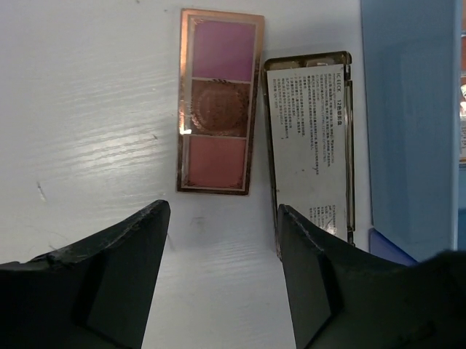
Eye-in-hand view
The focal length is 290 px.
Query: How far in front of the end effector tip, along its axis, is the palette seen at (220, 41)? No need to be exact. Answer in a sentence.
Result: Measured along the approach axis, the fingertips are short of the palette seen at (220, 41) by 0.08 metres.
